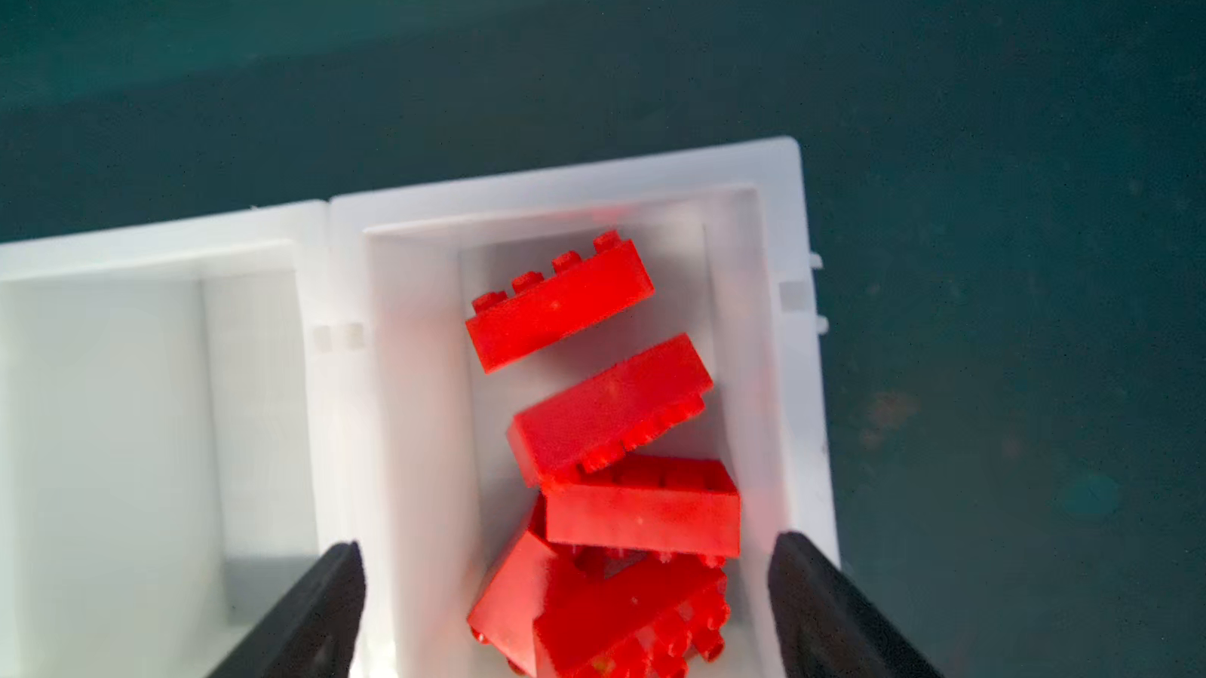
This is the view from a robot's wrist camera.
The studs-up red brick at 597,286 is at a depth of 16 cm.
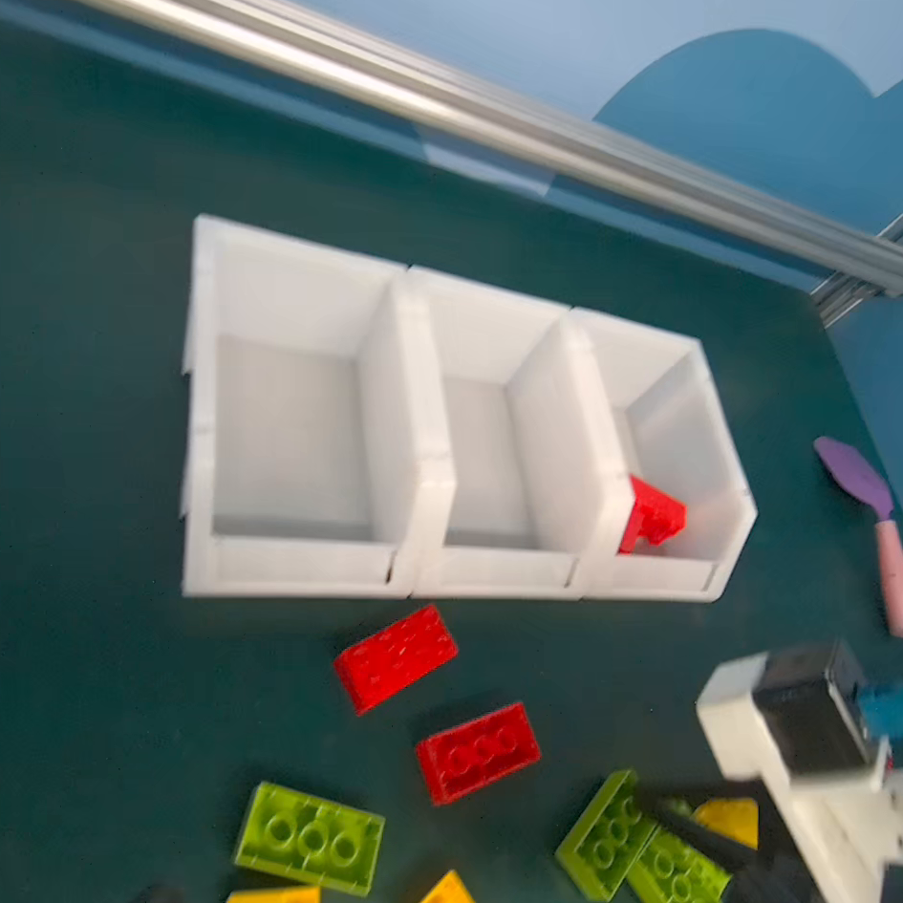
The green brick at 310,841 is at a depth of 31 cm.
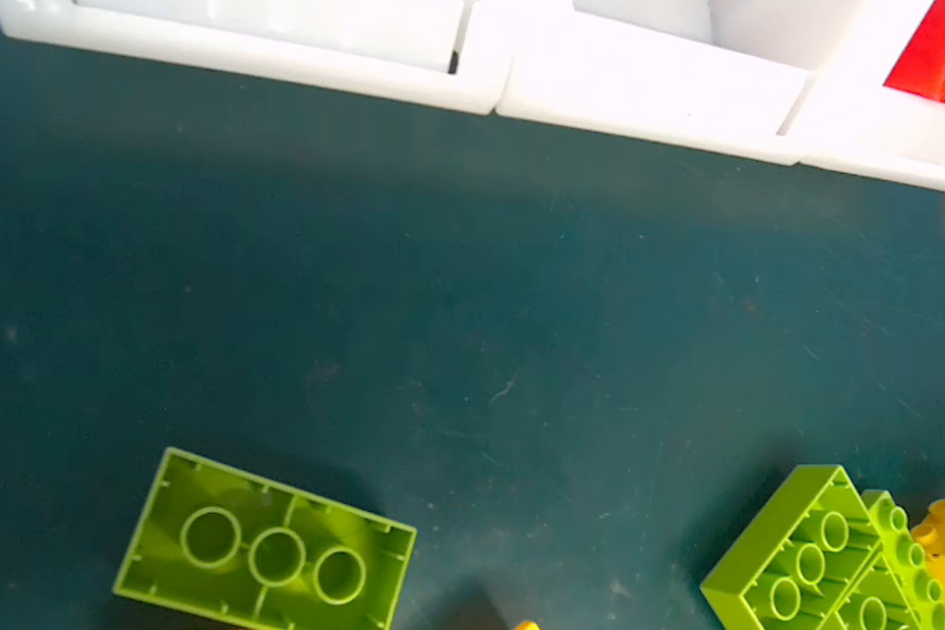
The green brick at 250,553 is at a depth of 16 cm.
